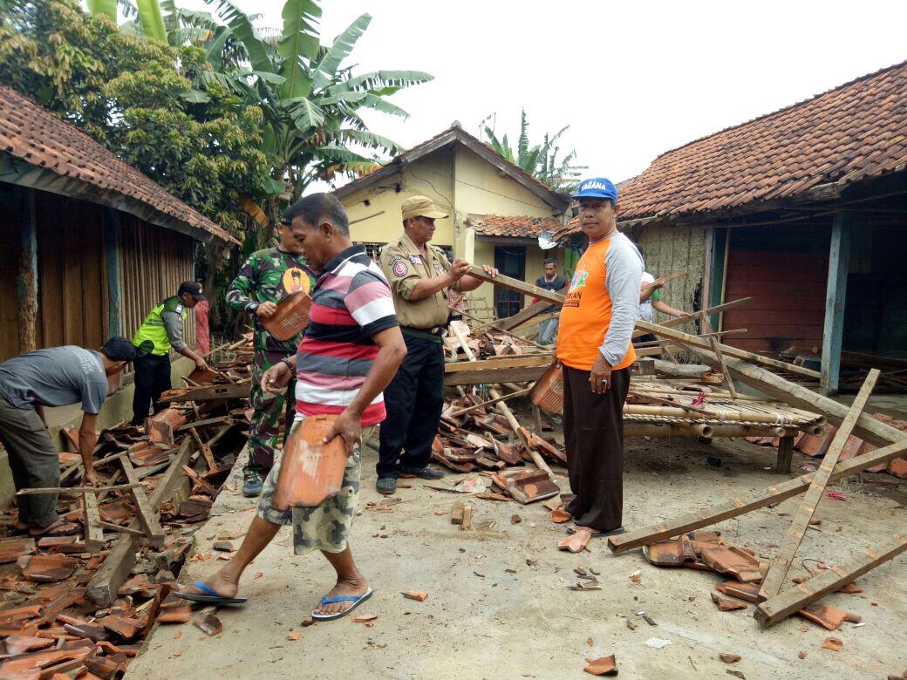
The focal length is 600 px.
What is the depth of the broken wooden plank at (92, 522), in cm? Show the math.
Opposite edges: (90, 491), (95, 552)
Actual size ~ 38.8 cm
Size in pixels = sqrt((95 - 90)**2 + (552 - 491)**2) = 61 px
Depth = focal length * actual size / size in pixels = 600 * 38.8 / 61 = 381.6 cm
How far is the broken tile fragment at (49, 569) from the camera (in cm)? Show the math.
Opposite edges: (23, 568), (76, 568)
Actual size ~ 34.1 cm
Size in pixels = 76 - 23 = 53 px
Depth = focal length * actual size / size in pixels = 600 * 34.1 / 53 = 386.0 cm
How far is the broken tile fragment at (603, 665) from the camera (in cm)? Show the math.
Opposite edges: (583, 668), (617, 668)
Actual size ~ 13.0 cm
Size in pixels = 617 - 583 = 34 px
Depth = focal length * actual size / size in pixels = 600 * 13.0 / 34 = 229.4 cm
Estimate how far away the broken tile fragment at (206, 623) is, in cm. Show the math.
Opposite edges: (192, 622), (222, 622)
Actual size ~ 12.8 cm
Size in pixels = 222 - 192 = 30 px
Depth = focal length * actual size / size in pixels = 600 * 12.8 / 30 = 256.0 cm
